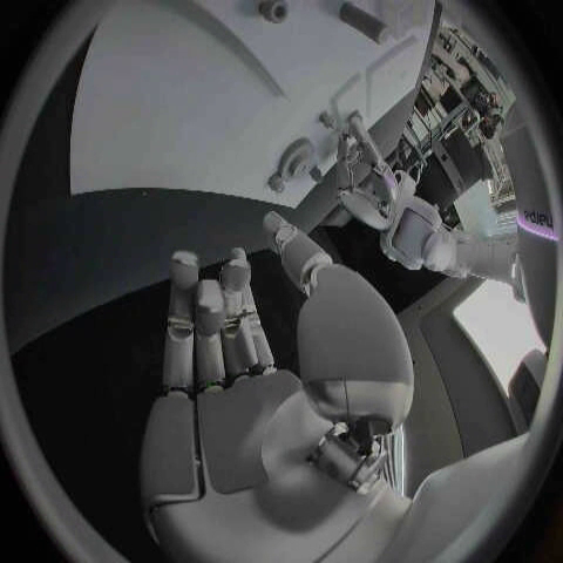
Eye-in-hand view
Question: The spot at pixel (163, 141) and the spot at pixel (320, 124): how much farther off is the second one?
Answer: 9.3cm

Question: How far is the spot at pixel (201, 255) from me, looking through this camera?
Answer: 26.3cm

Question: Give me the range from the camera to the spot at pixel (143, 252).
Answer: 15.2cm

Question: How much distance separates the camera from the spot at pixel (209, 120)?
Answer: 9.3cm

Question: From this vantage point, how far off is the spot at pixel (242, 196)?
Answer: 20.9cm

